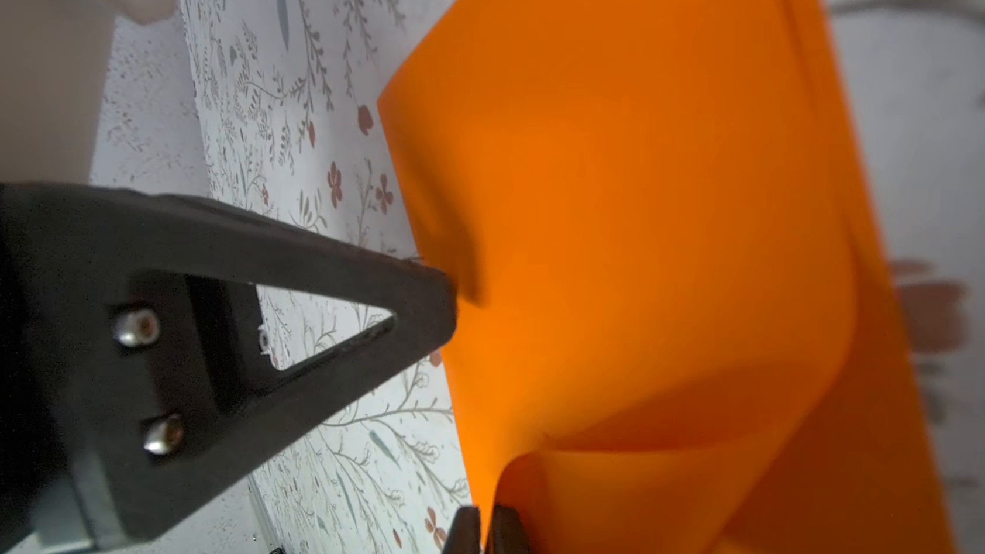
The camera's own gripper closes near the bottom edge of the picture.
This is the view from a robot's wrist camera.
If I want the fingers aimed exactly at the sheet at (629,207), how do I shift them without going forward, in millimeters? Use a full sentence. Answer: In the wrist camera view, aligning the jaws with the sheet takes a move of 25 mm to the right and 71 mm up.
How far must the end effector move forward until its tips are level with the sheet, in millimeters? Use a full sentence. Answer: Depth-wise, along the approach, the sheet lies in front of the fingers by 6 mm.
